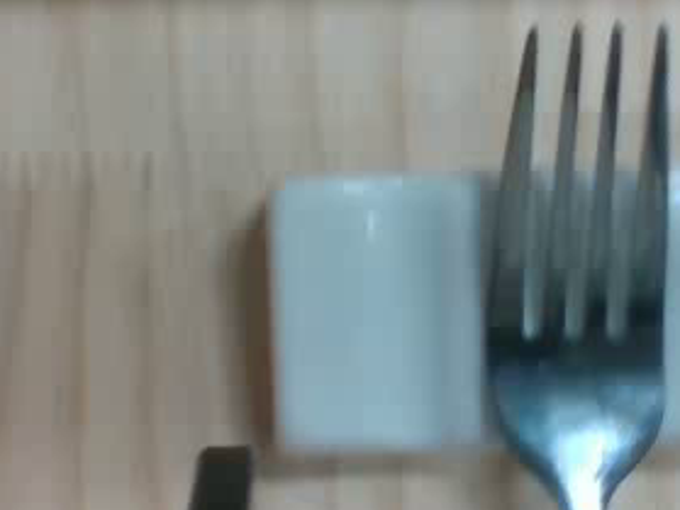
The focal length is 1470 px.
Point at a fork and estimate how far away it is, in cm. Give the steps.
Location: (576, 296)
Opposite edges: (487, 373), (660, 376)
Apparent size = sqrt((660 - 487)**2 + (376 - 373)**2) = 173 px
Real size ~ 2.6 cm
Distance = focal length * real size / apparent size = 1470 * 2.6 / 173 = 22.1 cm
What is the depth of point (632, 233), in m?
0.226
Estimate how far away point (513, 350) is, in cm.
22.8
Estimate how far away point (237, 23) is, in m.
0.258
